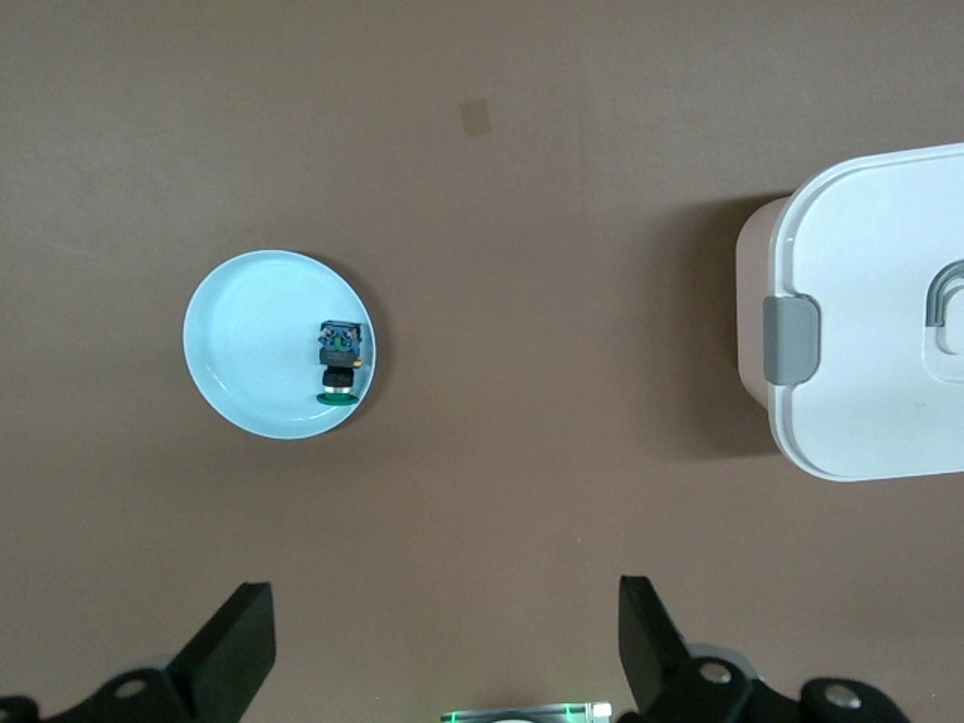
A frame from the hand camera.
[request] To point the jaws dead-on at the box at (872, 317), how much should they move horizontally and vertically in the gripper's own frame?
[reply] Move the gripper 28.0 centimeters to the right and 7.6 centimeters up.
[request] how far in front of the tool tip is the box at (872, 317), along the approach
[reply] Around 24.8 centimeters forward.
